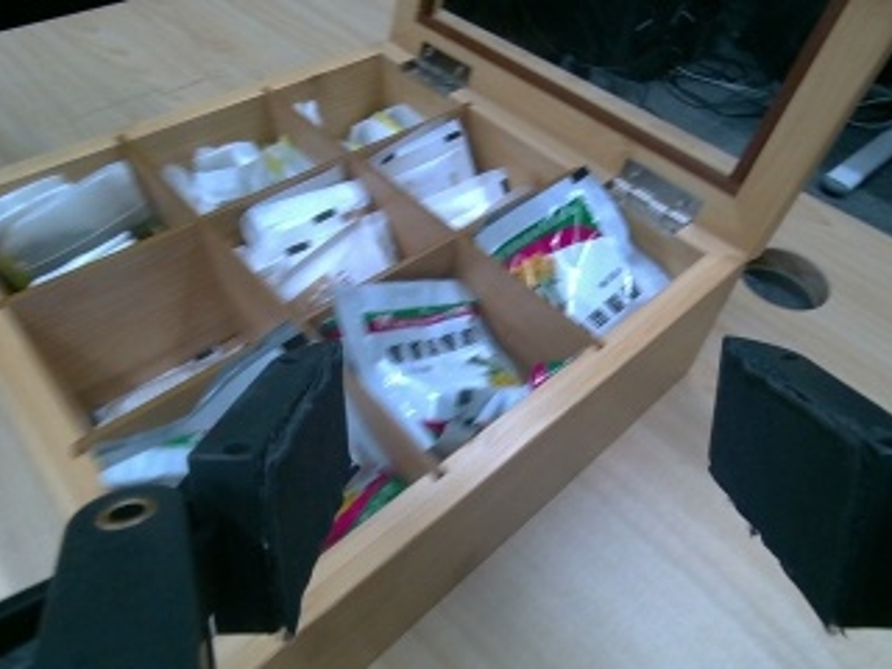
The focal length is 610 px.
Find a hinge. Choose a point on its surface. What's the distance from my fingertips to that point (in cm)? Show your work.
Where the fingertips would meet: at (526, 369), depth ≈ 11.2 cm
Hinge: at (645, 193), depth ≈ 25.4 cm
Ahead = object depth - fingertip depth = 25.4 - 11.2 = 14.2 cm
Right of the fingertips ≈ 6.1 cm
Down from the fingertips ≈ -6.6 cm
Total distance = sqrt(ahead^2 + right^2 + down^2) = sqrt(14.2^2 + 6.1^2 + (-6.6)^2) = 16.8 cm
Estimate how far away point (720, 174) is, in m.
0.23
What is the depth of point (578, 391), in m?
0.19
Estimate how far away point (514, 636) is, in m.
0.21
